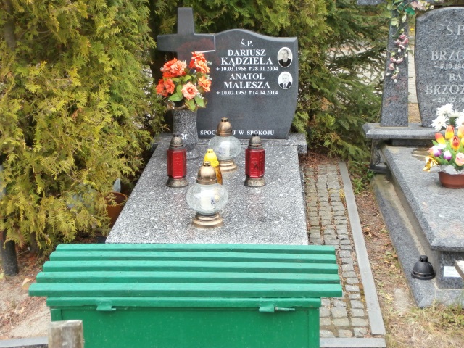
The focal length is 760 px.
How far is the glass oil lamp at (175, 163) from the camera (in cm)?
394.4
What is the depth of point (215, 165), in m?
3.816
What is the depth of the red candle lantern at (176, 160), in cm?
394.4
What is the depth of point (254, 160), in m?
3.887
